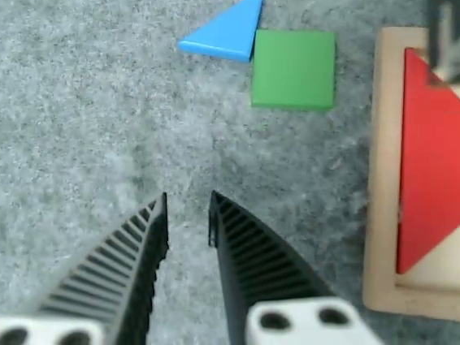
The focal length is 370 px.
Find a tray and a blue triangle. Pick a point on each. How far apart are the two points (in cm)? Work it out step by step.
Tray: at (380, 166), depth ≈ 13.7 cm
Blue triangle: at (226, 30), depth ≈ 14.6 cm
Gap across the image ≈ 7.8 cm
Depth gap = 14.6 - 13.7 = 0.9 cm
Distance = √(gap across the image² + depth gap²) = √(7.8² + 0.9²) = 7.9 cm
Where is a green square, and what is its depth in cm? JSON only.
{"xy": [292, 69], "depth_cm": 14.2}
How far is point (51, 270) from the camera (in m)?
0.147
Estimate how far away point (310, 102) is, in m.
0.141
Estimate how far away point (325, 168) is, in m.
0.150
